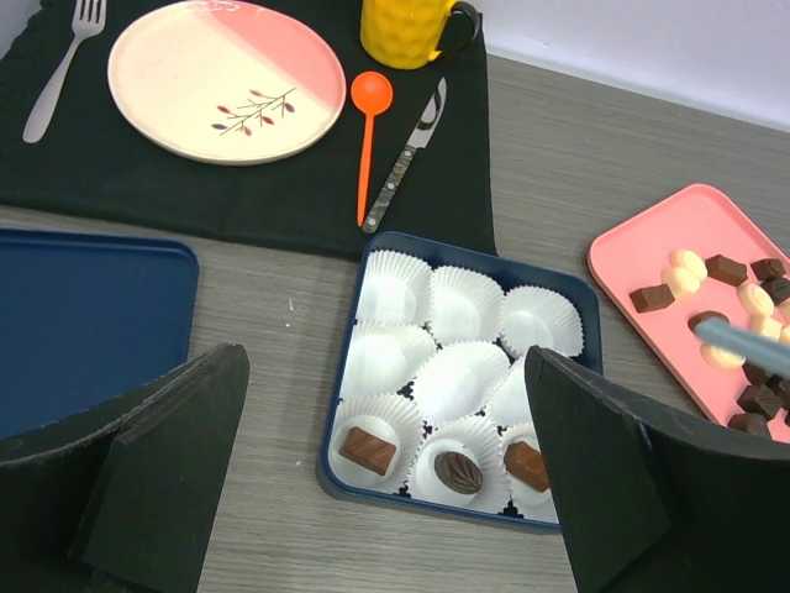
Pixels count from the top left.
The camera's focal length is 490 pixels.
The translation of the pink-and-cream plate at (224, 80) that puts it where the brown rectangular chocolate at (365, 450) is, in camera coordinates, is 0.139 m to the right, 0.302 m down and 0.121 m back.
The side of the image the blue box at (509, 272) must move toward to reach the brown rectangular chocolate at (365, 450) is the left.
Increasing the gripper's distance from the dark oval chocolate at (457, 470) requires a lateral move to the left.
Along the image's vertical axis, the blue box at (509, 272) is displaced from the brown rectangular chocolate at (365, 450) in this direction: up.
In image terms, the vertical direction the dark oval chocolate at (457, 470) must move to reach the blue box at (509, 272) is up.
